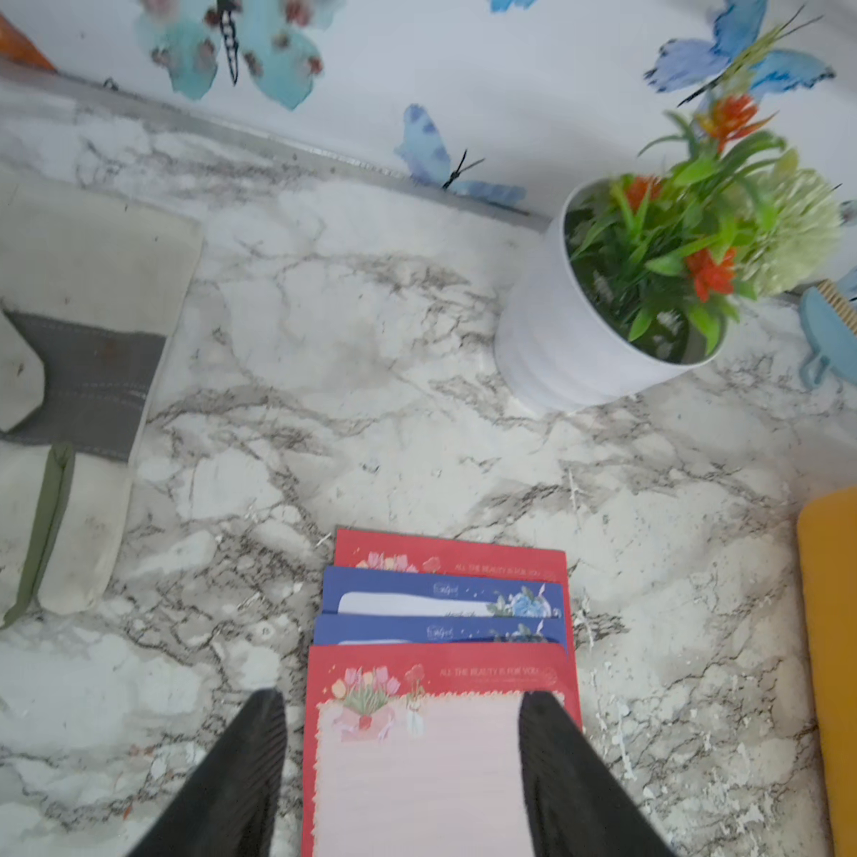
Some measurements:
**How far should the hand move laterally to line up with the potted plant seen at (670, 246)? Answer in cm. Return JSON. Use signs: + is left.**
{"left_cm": -13.6}

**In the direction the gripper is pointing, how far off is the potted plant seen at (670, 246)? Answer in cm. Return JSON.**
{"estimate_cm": 19.0}

